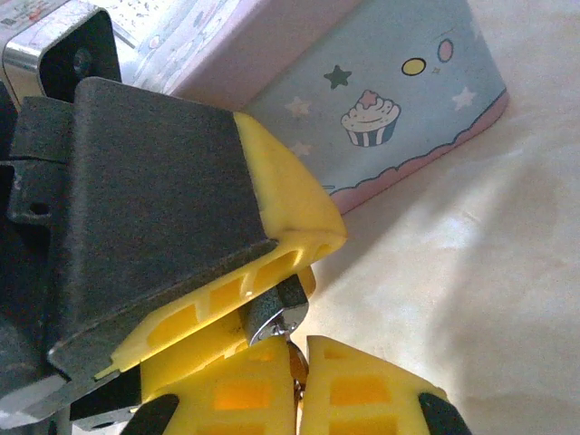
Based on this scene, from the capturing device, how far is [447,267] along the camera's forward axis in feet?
0.328

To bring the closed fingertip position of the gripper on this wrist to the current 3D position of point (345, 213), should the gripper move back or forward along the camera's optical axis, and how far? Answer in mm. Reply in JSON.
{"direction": "forward", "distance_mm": 44}

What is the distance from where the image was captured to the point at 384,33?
0.086 m

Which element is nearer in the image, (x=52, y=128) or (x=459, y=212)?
(x=52, y=128)

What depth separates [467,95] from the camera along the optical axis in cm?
10.2

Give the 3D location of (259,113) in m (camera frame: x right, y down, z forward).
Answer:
(-0.009, -0.031, 0.101)

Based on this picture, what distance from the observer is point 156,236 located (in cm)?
6.3

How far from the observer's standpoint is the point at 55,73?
0.106 m

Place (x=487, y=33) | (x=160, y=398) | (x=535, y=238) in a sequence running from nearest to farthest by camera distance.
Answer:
(x=160, y=398) → (x=535, y=238) → (x=487, y=33)

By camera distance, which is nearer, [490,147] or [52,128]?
[52,128]

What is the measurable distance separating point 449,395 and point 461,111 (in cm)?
7.9

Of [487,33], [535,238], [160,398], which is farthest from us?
[487,33]

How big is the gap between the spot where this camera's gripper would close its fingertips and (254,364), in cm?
2.0

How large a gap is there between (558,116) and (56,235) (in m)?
0.124

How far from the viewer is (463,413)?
82mm

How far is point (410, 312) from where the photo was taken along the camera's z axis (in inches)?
4.00

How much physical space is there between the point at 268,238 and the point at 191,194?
19mm

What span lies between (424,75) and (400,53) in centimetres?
1.0

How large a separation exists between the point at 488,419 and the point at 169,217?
81 millimetres

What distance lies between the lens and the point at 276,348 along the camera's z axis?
0.083 m

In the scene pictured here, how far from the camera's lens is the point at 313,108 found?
10.1 cm

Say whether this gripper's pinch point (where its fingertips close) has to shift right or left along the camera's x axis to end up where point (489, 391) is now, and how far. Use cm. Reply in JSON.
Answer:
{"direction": "right", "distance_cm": 4.5}

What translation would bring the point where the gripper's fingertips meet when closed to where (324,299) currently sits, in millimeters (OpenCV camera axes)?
(12, -8, 32)

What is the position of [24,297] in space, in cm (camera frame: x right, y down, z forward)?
(-4.6, 1.3, 6.1)

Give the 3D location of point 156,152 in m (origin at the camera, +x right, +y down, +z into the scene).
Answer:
(-0.030, -0.015, 0.078)

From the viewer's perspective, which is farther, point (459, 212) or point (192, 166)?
point (459, 212)
